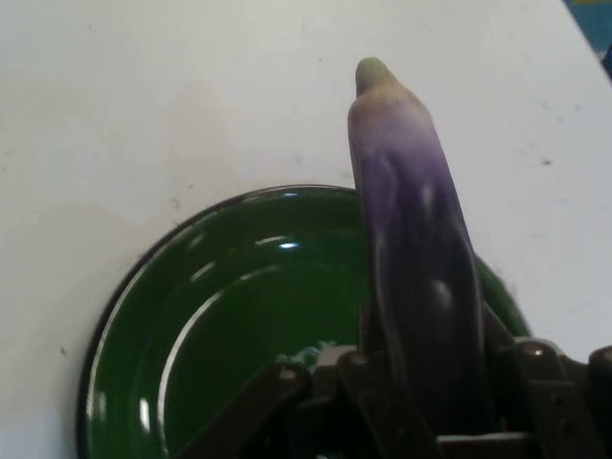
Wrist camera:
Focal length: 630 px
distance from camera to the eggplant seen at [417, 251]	162 millimeters
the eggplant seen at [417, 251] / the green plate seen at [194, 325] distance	190 millimeters
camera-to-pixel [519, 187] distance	415 millimeters
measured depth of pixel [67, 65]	389 millimeters
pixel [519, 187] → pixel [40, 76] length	309 millimeters
